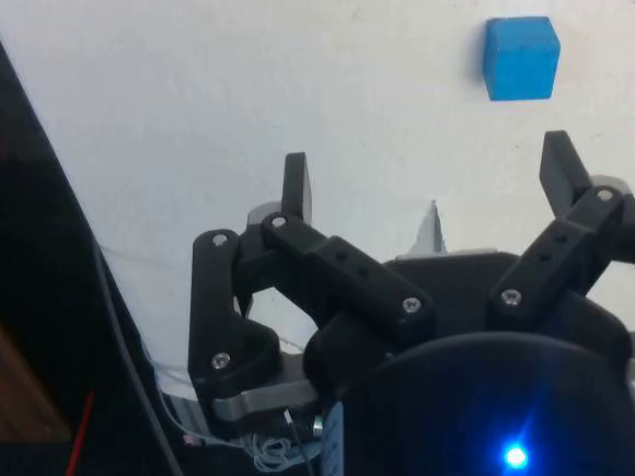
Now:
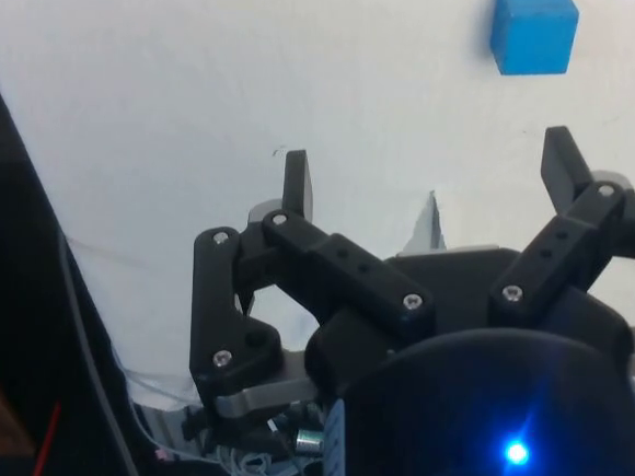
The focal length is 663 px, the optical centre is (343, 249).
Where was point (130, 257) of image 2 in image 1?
[157, 262]
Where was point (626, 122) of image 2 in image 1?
[613, 136]
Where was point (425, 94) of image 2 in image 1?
[424, 115]
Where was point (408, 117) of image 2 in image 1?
[409, 135]
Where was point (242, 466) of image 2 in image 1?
[264, 450]
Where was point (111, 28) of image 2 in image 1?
[137, 62]
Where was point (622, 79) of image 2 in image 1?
[607, 98]
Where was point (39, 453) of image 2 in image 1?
[75, 438]
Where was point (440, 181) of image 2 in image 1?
[440, 191]
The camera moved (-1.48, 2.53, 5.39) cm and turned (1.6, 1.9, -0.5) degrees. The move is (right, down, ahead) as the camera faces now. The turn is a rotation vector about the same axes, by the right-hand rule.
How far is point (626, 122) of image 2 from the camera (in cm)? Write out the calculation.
In image 1: (613, 136)
Lens distortion: small
Without the rotation = (613, 136) rotated by (-1.6, -1.9, 0.5) degrees = (587, 159)
Disparity in x = 587 - 626 = -39 px
Pixels from centre = 587 - 343 = 244 px
Depth = (focal length * move right - pixels from centre * move ahead) / disparity = (663 * (-1.48) - 244 * 5.39) / (-39) = (-981.24 - 1315.16) / (-39) = -2296.4 / (-39) = 58.9 cm
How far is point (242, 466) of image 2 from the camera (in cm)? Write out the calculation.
In image 1: (264, 450)
Lens distortion: small
Without the rotation = (264, 450) rotated by (-1.6, -1.9, 0.5) degrees = (239, 471)
Disparity in y = 471 - 466 = 5 px, too small to triangulate
Depth ~ 98.3 cm
